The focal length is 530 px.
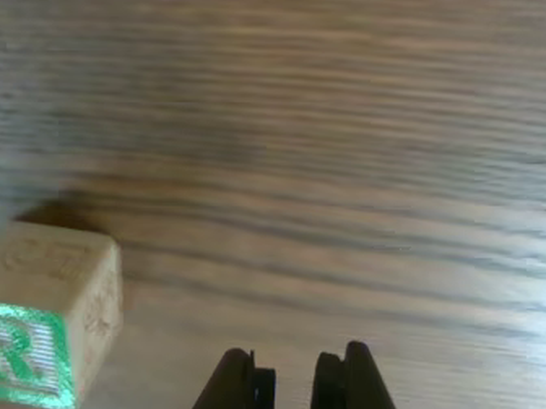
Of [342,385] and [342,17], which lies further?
[342,17]

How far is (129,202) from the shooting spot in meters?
0.13

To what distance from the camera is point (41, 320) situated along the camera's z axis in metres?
0.11

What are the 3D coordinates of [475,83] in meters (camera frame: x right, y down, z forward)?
(0.042, -0.025, 0.109)

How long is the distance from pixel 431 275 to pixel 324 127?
47 mm

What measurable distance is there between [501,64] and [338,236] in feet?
0.17

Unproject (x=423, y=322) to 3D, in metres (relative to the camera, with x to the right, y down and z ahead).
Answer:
(0.039, 0.031, 0.140)

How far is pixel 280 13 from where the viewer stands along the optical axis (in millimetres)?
105

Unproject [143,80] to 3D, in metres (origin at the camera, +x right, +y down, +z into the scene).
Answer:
(-0.028, -0.027, 0.115)

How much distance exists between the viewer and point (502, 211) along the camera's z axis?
122 millimetres

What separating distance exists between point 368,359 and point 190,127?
0.211 ft

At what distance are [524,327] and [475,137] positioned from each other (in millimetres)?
56

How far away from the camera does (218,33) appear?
0.11 m

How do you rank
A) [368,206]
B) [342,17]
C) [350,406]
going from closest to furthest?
[350,406] → [342,17] → [368,206]

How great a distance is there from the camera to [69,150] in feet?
0.41

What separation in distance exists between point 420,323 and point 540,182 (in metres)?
0.05

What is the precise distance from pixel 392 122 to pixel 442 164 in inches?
0.60

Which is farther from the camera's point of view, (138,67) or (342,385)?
(138,67)

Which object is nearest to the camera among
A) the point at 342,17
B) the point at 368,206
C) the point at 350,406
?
the point at 350,406

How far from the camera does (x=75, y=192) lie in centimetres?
13.0

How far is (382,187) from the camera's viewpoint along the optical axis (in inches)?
4.81

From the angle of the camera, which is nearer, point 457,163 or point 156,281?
point 457,163

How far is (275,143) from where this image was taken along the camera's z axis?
0.392 feet
